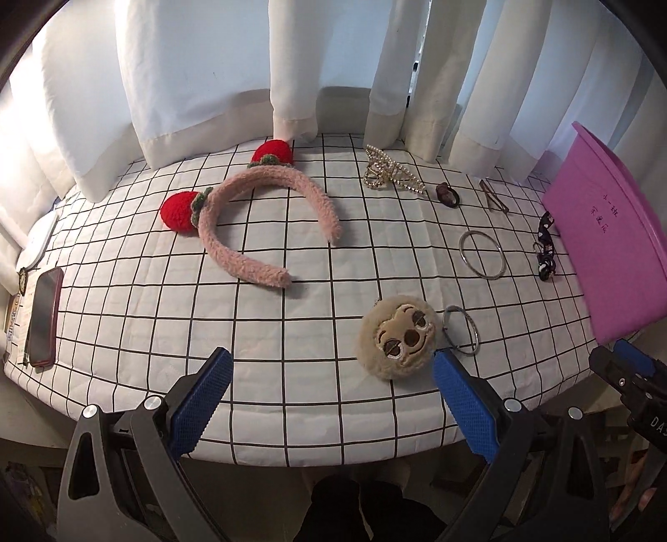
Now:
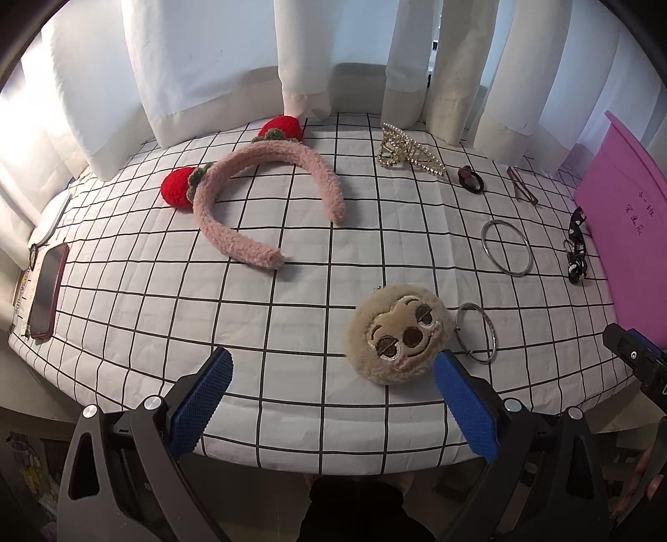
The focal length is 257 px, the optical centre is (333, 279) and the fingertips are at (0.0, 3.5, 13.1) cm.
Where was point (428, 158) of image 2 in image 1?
[409, 178]
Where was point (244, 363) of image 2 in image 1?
[265, 374]
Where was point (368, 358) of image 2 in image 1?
[378, 358]
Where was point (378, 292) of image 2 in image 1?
[380, 303]
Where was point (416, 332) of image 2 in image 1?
[414, 334]
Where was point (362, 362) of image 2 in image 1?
[373, 362]
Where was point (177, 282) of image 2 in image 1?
[189, 304]
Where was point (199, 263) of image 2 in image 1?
[209, 285]
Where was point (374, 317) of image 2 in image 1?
[380, 324]
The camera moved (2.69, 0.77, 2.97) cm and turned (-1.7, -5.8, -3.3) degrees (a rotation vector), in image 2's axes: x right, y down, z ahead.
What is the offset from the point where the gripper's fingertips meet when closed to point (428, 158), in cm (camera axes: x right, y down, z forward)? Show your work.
In image 1: (409, 178)
Lens distortion: too large to triangulate
Depth ~ 26.3 cm
Right of the camera ~ 11.2 cm
Down from the camera ~ -14.2 cm
From the fingertips = (right, down, depth) - fingertips = (11.2, -14.2, 26.3) - (0.0, 3.5, 13.1) = (11.2, -17.7, 13.2) cm
Between the fingers? no
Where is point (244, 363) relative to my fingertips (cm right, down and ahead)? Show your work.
In image 1: (265, 374)
Lens distortion: small
Without the rotation = (265, 374) rotated by (1.7, 5.8, 3.3) degrees = (288, 360)
Parallax in x = 288 - 244 = 44 px
Pixels from centre = 288 - 333 = -45 px
Depth = (focal length * move right - pixels from centre * move ahead) / parallax = (257 * 2.69 - (-45) * 2.97) / 44 = (691.33 - (-133.65)) / 44 = 824.98 / 44 = 18.7 cm
Right of the camera ~ -7.1 cm
Down from the camera ~ 6.7 cm
From the fingertips = (right, down, depth) - fingertips = (-7.1, 6.7, 18.7) - (0.0, 3.5, 13.1) = (-7.1, 3.2, 5.6) cm
Between the fingers? no
